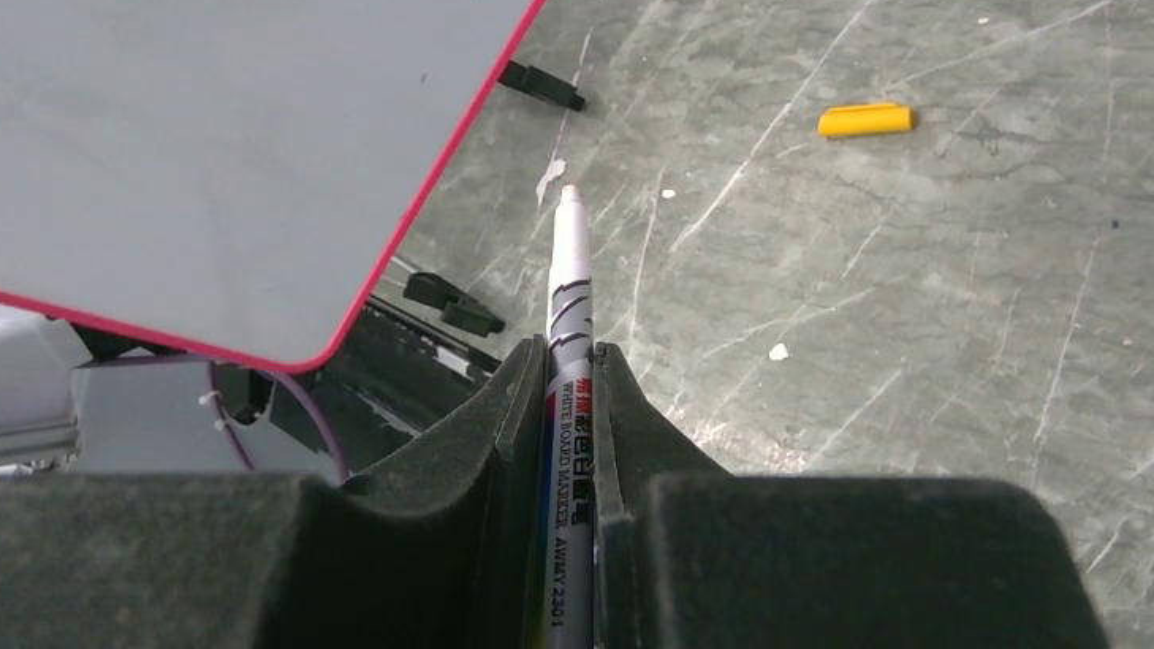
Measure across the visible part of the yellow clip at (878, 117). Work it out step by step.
Actual size ~ 4.2 cm
Edges: (818, 121), (911, 116)
Apparent size = sqrt((911 - 818)**2 + (121 - 116)**2) = 93 px
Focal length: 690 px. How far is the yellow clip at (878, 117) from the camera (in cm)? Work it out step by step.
Depth = focal length * actual size / apparent size = 690 * 4.2 / 93 = 31.2 cm
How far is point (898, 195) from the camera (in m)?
0.327
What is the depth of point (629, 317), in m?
0.399
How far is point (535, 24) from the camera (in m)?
0.444
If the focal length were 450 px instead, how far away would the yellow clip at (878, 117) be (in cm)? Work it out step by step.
Depth = focal length * actual size / apparent size = 450 * 4.2 / 93 = 20.3 cm
